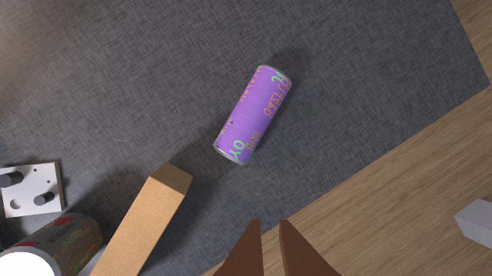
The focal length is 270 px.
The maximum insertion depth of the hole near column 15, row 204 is 0.2 inches.
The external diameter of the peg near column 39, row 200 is 0.5 inches.
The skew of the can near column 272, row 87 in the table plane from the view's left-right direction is 60 deg.
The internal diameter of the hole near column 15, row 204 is 0.6 inches.
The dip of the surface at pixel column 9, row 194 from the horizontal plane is 1 deg.
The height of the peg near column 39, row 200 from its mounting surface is 0.8 inches.
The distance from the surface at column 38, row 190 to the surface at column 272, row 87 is 13.6 inches.
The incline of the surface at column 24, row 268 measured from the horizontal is 0 deg.
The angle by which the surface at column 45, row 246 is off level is 90 deg.
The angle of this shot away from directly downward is 7 deg.
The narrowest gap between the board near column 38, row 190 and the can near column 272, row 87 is 8.5 inches.
